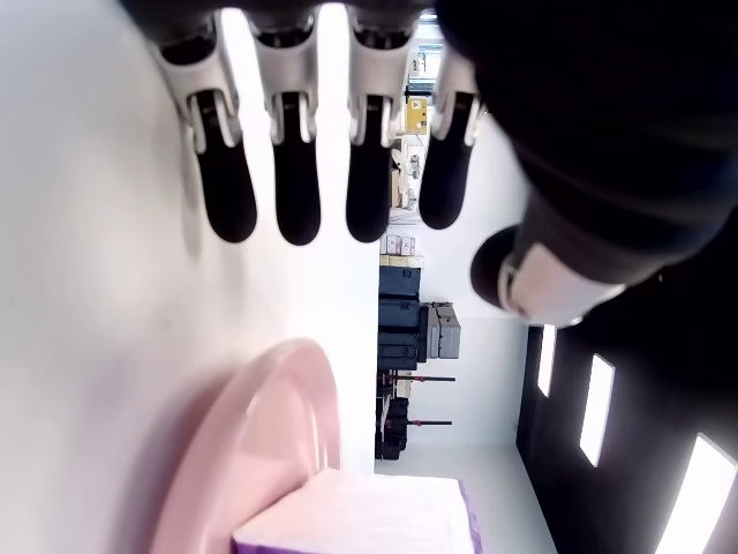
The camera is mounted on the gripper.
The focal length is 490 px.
Which lies at the greater depth: the point at (66, 377) or the point at (179, 238)?
=> The point at (179, 238) is further.
Work out how far the point at (76, 537) is from the camera's viewpoint. (Unit: meters)
=> It's 0.064 metres away.
What's the depth to the point at (28, 171)? (Unit: meters)
=> The camera is 0.057 metres from the point at (28, 171).
How far into the scene is the point at (110, 104), counting from the camera? (Unit: meters)
=> 0.076 metres, roughly.
Say the depth of the point at (242, 215). (Unit: meters)
=> Estimated at 0.114 metres.
Could you estimate how far the point at (105, 290) is from the camera? (Unit: meters)
=> The camera is 0.081 metres from the point at (105, 290).
Calculate the distance from the point at (66, 377) to the point at (76, 537). (Unit: meters)
=> Somewhere around 0.031 metres.
